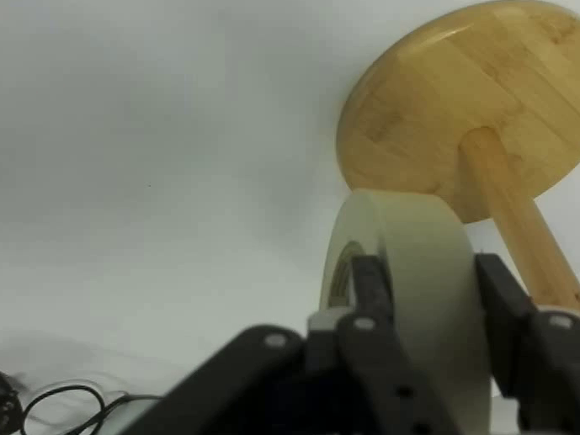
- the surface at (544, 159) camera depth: 14.4 in
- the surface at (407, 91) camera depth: 12.7 in
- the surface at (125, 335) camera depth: 19.3 in
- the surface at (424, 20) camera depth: 12.2 in
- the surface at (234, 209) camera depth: 15.6 in
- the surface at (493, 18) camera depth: 11.6 in
